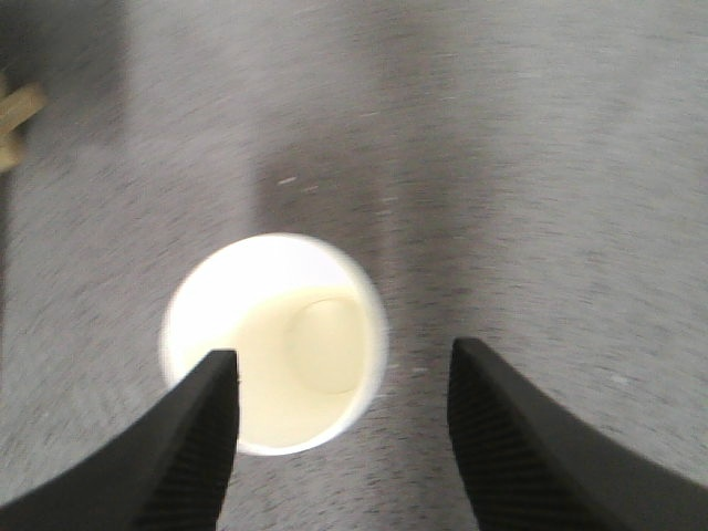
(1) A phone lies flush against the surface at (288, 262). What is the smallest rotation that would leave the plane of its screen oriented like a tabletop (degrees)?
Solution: 85
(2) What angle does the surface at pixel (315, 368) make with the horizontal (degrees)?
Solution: 4
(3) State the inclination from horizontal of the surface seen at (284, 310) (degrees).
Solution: 86
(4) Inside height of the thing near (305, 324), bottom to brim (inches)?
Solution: 5
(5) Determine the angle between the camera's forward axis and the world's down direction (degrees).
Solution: 15
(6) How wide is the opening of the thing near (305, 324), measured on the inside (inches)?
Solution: 3
